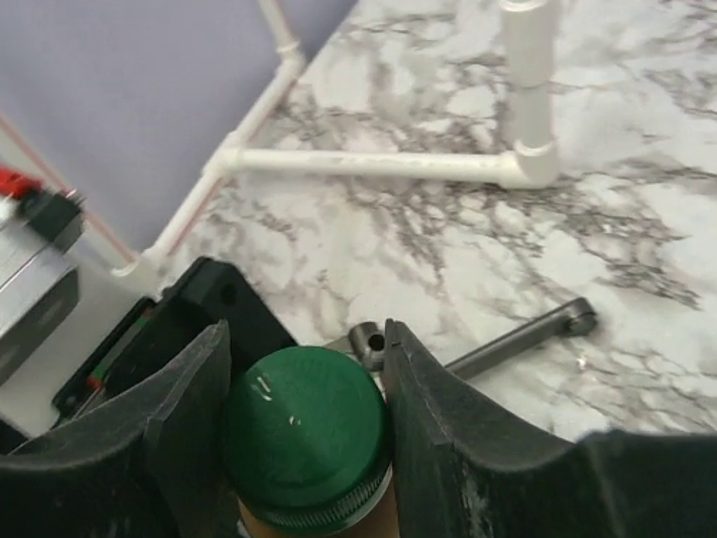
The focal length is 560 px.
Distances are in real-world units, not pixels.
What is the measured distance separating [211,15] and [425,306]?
0.452 m

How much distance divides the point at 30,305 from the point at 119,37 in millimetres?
576

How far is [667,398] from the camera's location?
0.399 metres

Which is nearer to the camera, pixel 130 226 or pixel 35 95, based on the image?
pixel 35 95

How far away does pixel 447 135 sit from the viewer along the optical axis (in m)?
0.587

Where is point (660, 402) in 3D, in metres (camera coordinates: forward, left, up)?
(0.400, -0.211, -0.093)

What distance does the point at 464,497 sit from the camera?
0.216 ft

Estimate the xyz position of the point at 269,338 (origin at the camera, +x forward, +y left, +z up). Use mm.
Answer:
(213, 34, -26)

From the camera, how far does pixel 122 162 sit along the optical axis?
689 millimetres

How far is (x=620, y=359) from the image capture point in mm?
423

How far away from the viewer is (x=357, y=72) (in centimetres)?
69.7

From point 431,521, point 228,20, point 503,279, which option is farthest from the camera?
point 228,20

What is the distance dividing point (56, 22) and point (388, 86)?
368mm

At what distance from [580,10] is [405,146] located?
21.6 cm

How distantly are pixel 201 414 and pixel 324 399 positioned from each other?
28 mm

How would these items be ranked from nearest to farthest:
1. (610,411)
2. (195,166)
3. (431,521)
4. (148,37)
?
(431,521)
(610,411)
(148,37)
(195,166)

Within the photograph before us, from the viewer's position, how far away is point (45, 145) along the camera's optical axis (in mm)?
621

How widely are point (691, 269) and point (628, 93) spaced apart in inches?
6.85

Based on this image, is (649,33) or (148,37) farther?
(148,37)

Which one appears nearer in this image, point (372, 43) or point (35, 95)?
point (35, 95)

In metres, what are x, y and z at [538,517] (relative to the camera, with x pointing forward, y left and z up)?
(0.050, -0.016, -0.022)

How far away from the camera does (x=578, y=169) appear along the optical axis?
49.7 centimetres

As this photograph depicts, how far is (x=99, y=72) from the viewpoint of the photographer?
624mm
